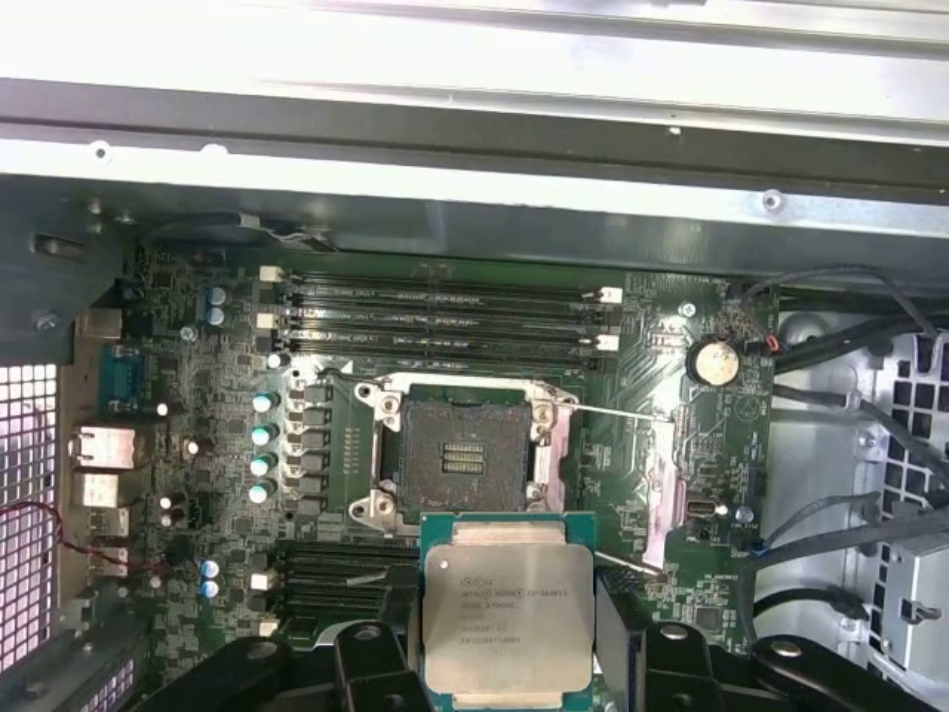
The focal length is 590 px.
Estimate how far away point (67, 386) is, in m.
0.238
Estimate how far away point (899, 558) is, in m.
0.206
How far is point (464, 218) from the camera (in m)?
0.191
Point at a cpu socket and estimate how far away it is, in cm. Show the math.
Position in the image: (482, 444)
Edges: (374, 452), (559, 461)
Apparent size = sqrt((559 - 374)**2 + (461 - 452)**2) = 185 px
Real size ~ 8.5 cm
Distance = focal length * real size / apparent size = 590 * 8.5 / 185 = 27.1 cm
